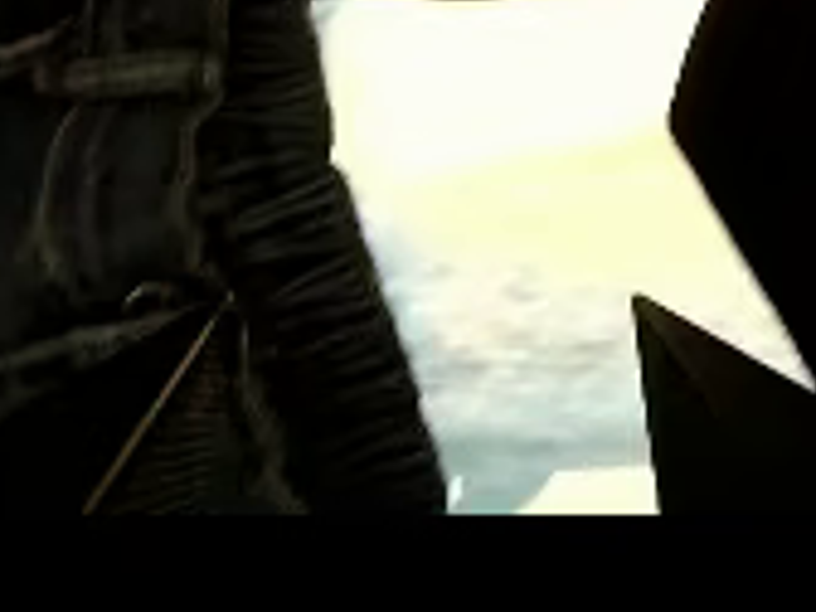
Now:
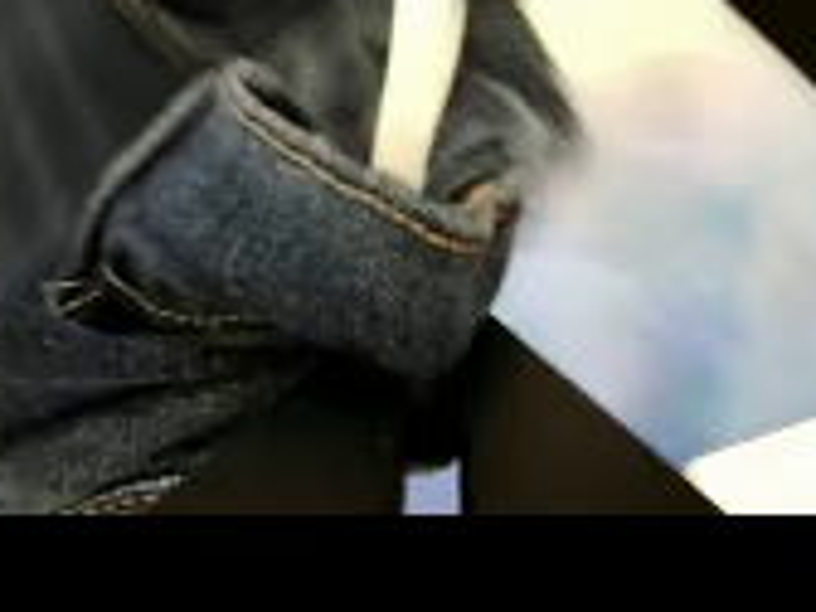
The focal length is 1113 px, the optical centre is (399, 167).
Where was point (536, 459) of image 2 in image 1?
on the gripper
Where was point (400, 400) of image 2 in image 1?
on the gripper
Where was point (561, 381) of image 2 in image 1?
on the gripper
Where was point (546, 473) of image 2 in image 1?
on the gripper
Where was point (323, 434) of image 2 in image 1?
on the gripper
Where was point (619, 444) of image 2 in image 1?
on the gripper
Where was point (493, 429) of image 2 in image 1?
on the gripper
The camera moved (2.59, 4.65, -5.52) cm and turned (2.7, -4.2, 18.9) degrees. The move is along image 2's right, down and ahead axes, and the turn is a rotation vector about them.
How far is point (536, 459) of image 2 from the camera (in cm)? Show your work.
In image 1: it moves with the camera, so can't triangulate
Depth ≈ 11.2 cm
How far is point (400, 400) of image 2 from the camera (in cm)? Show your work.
In image 1: it moves with the camera, so can't triangulate
Depth ≈ 12.8 cm
